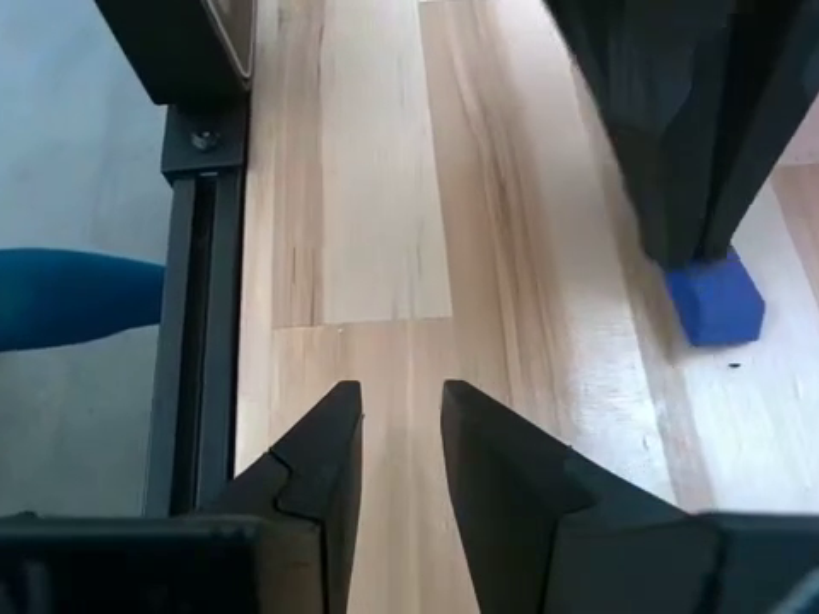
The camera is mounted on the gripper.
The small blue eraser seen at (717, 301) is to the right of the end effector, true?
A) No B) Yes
B)

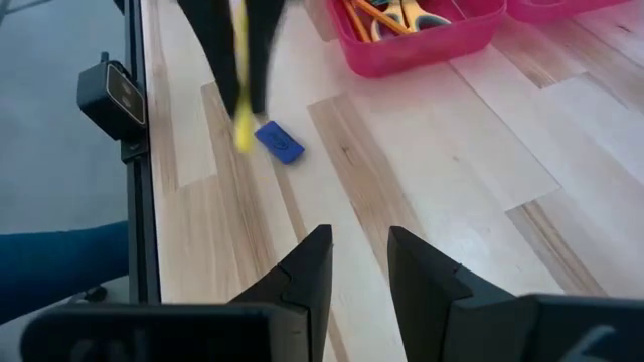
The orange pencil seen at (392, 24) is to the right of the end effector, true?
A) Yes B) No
A)

